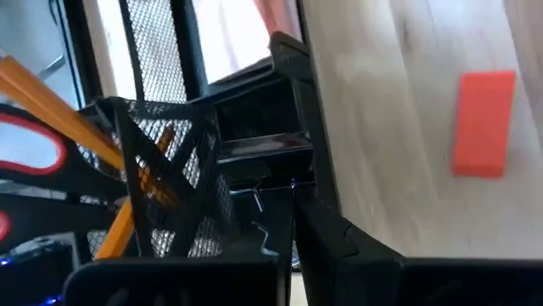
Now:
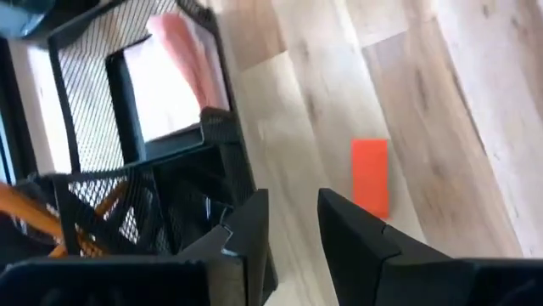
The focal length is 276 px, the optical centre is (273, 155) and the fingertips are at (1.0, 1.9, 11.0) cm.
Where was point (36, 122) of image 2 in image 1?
[105, 68]
